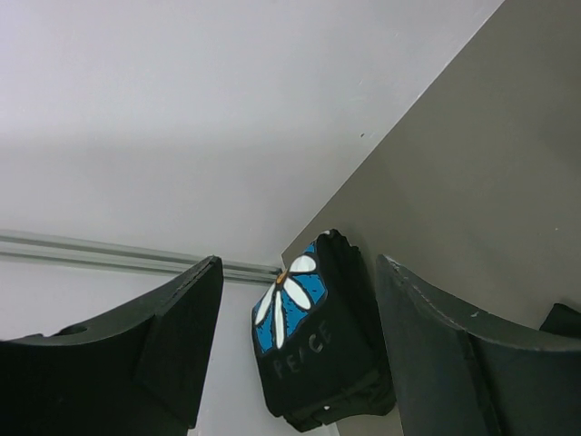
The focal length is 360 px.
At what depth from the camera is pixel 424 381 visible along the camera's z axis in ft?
0.30

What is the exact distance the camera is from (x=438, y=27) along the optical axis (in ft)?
1.43

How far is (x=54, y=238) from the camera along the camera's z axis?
1.682 feet

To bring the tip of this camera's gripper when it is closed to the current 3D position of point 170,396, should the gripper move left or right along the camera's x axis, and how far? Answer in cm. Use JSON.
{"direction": "left", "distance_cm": 3.3}

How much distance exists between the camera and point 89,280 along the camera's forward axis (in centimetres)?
52.9

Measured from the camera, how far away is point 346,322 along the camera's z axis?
43.5cm

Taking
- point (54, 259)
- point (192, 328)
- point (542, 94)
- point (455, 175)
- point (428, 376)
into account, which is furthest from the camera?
point (54, 259)

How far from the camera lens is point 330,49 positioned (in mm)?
421

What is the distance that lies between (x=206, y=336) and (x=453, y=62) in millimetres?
494

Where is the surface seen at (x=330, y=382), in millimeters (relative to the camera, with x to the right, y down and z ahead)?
(48, 220, 474)

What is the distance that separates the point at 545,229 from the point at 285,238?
0.42 m

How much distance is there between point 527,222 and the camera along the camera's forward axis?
364 mm

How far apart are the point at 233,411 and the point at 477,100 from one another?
0.54m

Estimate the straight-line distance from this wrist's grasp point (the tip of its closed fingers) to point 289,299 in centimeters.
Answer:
39.7

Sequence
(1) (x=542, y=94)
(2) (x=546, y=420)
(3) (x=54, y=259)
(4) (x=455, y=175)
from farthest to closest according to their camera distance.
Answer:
(3) (x=54, y=259)
(4) (x=455, y=175)
(1) (x=542, y=94)
(2) (x=546, y=420)

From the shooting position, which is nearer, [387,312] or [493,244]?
[387,312]

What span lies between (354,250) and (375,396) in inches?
7.45

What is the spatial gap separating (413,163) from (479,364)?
464 mm

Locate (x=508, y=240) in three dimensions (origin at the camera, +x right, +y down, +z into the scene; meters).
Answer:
(0.228, 0.023, 0.376)

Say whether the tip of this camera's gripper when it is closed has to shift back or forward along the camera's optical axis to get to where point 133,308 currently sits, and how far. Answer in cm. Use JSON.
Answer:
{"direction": "back", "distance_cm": 5.9}

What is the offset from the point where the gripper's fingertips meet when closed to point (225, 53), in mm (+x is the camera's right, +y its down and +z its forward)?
(-78, -202, 241)

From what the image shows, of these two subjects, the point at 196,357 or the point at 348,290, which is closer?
the point at 196,357

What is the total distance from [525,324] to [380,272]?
0.983 ft

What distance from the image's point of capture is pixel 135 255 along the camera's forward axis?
22.67 inches

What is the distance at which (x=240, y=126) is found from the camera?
1.529 feet

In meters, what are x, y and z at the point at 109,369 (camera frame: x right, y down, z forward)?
(-0.033, 0.027, 0.063)

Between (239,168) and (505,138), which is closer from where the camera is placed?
(505,138)
